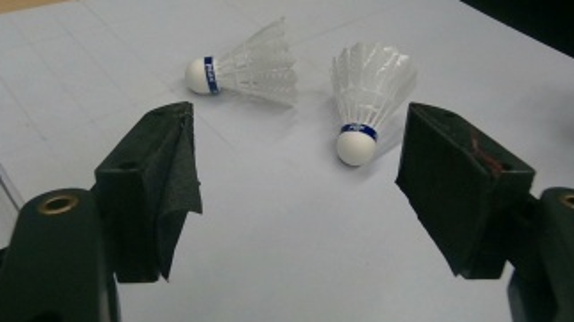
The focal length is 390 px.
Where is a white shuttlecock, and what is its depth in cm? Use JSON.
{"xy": [374, 72], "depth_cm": 25.9}
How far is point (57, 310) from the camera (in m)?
0.052
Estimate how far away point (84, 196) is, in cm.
7.5
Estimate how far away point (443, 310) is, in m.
0.203
